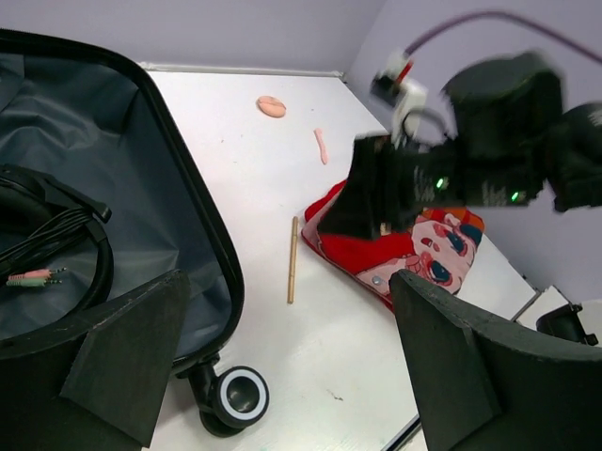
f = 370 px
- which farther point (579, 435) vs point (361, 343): Point (361, 343)
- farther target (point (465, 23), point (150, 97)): Point (465, 23)
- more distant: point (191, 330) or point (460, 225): Point (460, 225)
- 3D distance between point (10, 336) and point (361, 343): 37.8 cm
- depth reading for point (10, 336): 31.7 cm
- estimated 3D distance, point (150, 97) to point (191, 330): 29.3 cm
